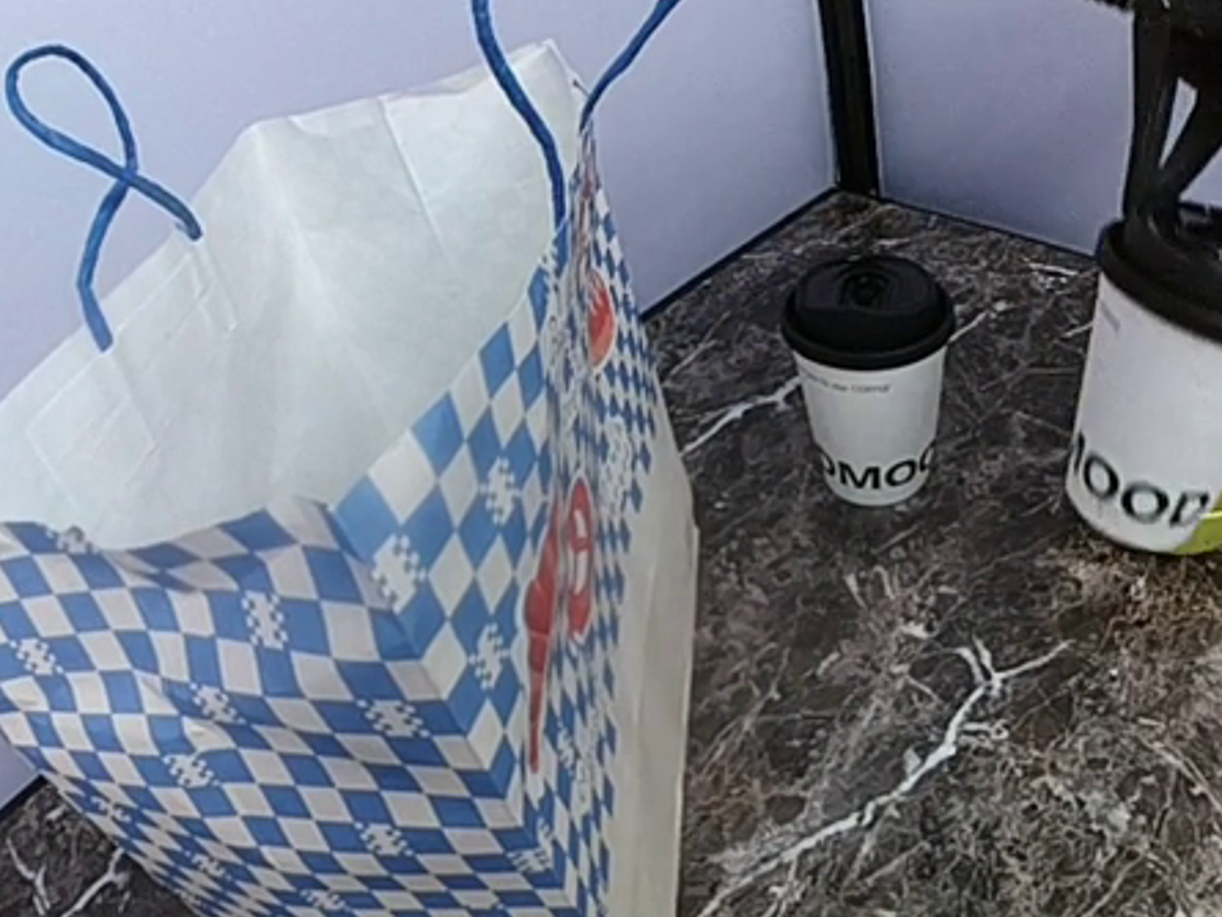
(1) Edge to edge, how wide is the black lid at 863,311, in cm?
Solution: 8.1 cm
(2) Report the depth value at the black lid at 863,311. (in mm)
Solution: 427 mm
